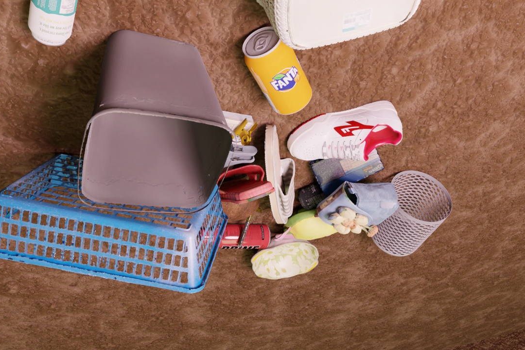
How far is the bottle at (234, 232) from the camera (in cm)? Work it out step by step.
Opposite edges: (199, 235), (270, 235)
True size parallel to the image plane ≈ 18.1 cm
Apparent size = 270 - 199 = 71 px
Focal length ≈ 450 px
Distance from the camera = focal length * true size / apparent size = 450 * 18.1 / 71 = 114.7 cm
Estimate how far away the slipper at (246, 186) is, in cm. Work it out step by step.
Opposite edges: (220, 197), (271, 182)
True size parallel to the image plane ≈ 10.5 cm
Apparent size = sqrt((271 - 220)^2 + (197 - 182)^2) = 53 px
Distance from the camera = focal length * true size / apparent size = 450 * 10.5 / 53 = 89.2 cm
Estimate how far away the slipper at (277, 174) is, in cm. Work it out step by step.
Opposite edges: (274, 124), (279, 224)
True size parallel to the image plane ≈ 21.4 cm
Apparent size = sqrt((279 - 274)^2 + (224 - 124)^2) = 100 px
Distance from the camera = focal length * true size / apparent size = 450 * 21.4 / 100 = 96.3 cm
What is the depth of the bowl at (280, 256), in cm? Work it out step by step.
Opposite edges: (250, 261), (319, 255)
True size parallel to the image plane ≈ 19.3 cm
Apparent size = sqrt((319 - 250)^2 + (261 - 255)^2) = 69 px
Distance from the camera = focal length * true size / apparent size = 450 * 19.3 / 69 = 125.9 cm
